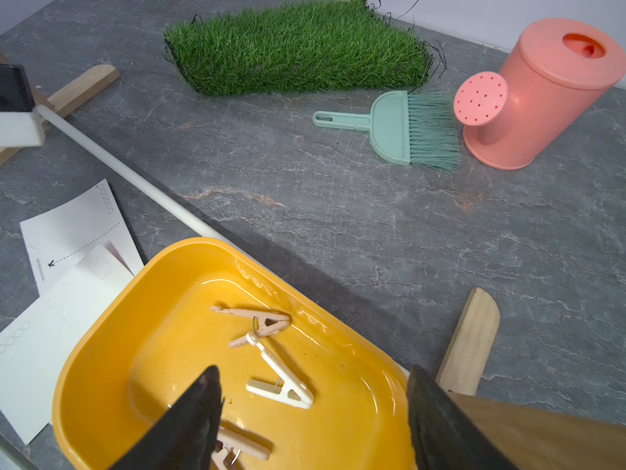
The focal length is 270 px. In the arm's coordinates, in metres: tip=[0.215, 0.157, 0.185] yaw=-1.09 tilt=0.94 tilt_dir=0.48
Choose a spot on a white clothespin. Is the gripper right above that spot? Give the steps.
White clothespin: pixel (292, 393)
Spot straight below the gripper: (314, 381)
Gap right in the image ≈ -0.020 m
Gap up in the image ≈ -0.010 m
Image right, in the arm's axes = (cos(yaw), sin(yaw)) = (cos(-1.09), sin(-1.09)) = (0.462, -0.887)
Image up, in the arm's axes = (-sin(yaw), cos(yaw)) = (0.887, 0.462)
Move = gap right · image right + gap up · image up = -0.020 · (0.462, -0.887) + (-0.010) · (0.887, 0.462) = (-0.018, 0.013) m
Target = tip + move = (0.215, 0.157) + (-0.018, 0.013) = (0.197, 0.170) m
Length of the move = √((-0.018)² + 0.013²) = 0.022 m
Lined up (within 0.02 m)? 0.022 ≥ 0.02, so no
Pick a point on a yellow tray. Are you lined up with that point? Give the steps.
Yellow tray: pixel (157, 337)
Spot straight below the gripper: (314, 381)
Gap right in the image ≈ -0.152 m
Gap up in the image ≈ 0.033 m
Image right, in the arm's axes = (cos(yaw), sin(yaw)) = (cos(-1.09), sin(-1.09)) = (0.462, -0.887)
Image up, in the arm's axes = (-sin(yaw), cos(yaw)) = (0.887, 0.462)
Move = gap right · image right + gap up · image up = -0.152 · (0.462, -0.887) + 0.033 · (0.887, 0.462) = (-0.041, 0.150) m
Target = tip + move = (0.215, 0.157) + (-0.041, 0.150) = (0.174, 0.307) m
Length of the move = √((-0.041)² + 0.150²) = 0.156 m
Lined up (within 0.02 m)? 0.156 ≥ 0.02, so no
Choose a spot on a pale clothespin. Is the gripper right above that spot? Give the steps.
Pale clothespin: pixel (271, 321)
Spot straight below the gripper: (314, 381)
Gap right in the image ≈ -0.043 m
Gap up in the image ≈ 0.048 m
Image right, in the arm's axes = (cos(yaw), sin(yaw)) = (cos(-1.09), sin(-1.09)) = (0.462, -0.887)
Image up, in the arm's axes = (-sin(yaw), cos(yaw)) = (0.887, 0.462)
Move = gap right · image right + gap up · image up = -0.043 · (0.462, -0.887) + 0.048 · (0.887, 0.462) = (0.023, 0.060) m
Target = tip + move = (0.215, 0.157) + (0.023, 0.060) = (0.238, 0.217) m
Length of the move = √(0.023² + 0.060²) = 0.064 m
Lined up (within 0.02 m)? 0.064 ≥ 0.02, so no
